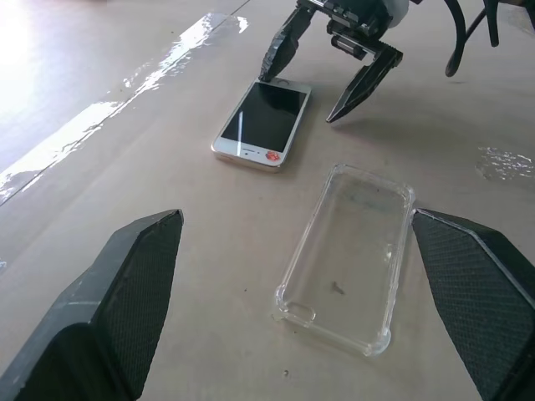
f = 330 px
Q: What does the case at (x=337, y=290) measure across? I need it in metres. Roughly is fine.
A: roughly 0.06 metres
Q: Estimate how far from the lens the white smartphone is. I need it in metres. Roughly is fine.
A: roughly 0.26 metres
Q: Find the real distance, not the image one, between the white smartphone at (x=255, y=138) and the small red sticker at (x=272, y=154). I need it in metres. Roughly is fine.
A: roughly 0.02 metres
